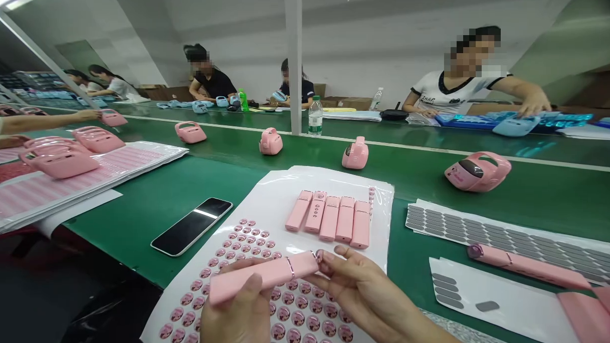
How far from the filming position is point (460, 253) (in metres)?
0.290

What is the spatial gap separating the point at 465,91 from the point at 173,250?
1.764m

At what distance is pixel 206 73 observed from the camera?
58.13 inches

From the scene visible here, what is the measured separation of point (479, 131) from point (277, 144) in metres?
1.098

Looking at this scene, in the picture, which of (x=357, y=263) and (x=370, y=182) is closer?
(x=357, y=263)

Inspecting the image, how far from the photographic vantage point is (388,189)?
16.77 inches

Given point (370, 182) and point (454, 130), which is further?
point (454, 130)

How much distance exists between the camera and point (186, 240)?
28.4cm

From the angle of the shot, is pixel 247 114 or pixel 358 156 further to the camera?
pixel 247 114

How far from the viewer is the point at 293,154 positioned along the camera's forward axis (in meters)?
0.700

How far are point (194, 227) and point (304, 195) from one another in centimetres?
25.7

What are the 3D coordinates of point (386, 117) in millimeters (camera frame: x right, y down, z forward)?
(520, -455, 1053)

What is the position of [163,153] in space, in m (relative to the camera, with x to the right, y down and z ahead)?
(-0.555, -0.092, 0.586)

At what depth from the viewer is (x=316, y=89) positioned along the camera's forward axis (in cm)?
290.3

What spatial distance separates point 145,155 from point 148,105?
1.928 meters

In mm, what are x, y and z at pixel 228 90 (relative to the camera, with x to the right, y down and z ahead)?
(-784, -1089, 1607)

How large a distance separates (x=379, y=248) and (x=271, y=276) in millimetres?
229

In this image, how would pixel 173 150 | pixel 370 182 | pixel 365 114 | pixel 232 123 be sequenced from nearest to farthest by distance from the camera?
pixel 370 182, pixel 173 150, pixel 365 114, pixel 232 123

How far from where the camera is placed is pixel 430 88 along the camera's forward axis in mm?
1190

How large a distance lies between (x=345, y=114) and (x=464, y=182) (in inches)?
36.88

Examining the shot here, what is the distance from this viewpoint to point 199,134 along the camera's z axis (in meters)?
0.721

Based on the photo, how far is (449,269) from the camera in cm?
26.2

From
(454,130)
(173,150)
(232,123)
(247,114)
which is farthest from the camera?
(232,123)
